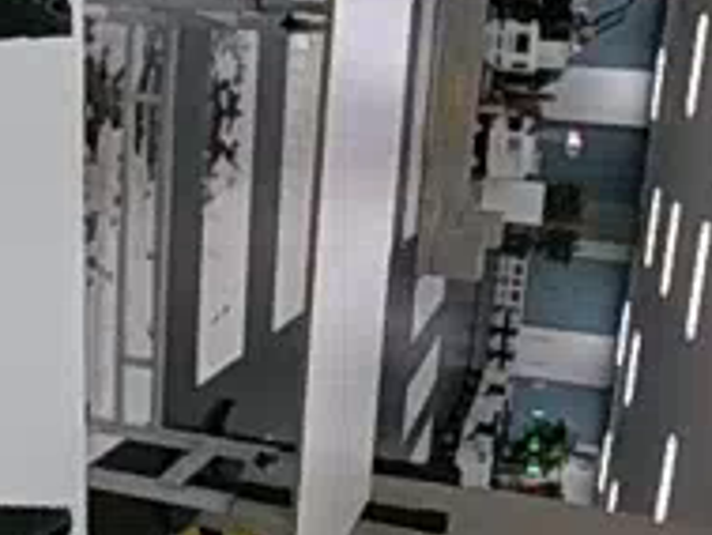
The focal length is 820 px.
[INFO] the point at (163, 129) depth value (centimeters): 186
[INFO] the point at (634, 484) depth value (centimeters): 971
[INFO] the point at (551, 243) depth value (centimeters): 1253
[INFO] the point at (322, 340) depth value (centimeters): 140
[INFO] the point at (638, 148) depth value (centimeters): 1199
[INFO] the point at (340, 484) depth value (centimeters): 165
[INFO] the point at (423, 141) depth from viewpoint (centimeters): 670
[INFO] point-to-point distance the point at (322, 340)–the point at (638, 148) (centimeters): 1157
